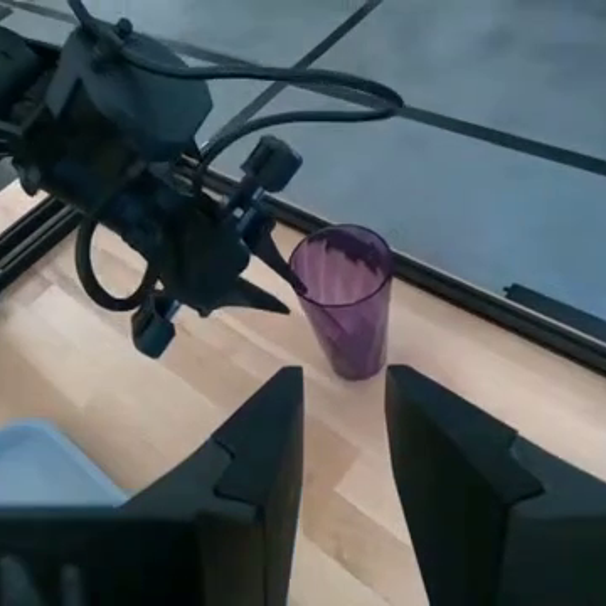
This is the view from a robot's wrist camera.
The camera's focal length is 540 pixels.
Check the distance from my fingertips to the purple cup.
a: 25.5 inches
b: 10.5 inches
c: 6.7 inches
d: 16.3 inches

d

